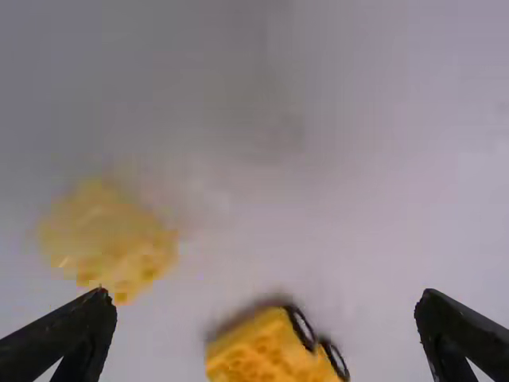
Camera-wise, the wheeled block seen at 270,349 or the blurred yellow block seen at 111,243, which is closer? The blurred yellow block.
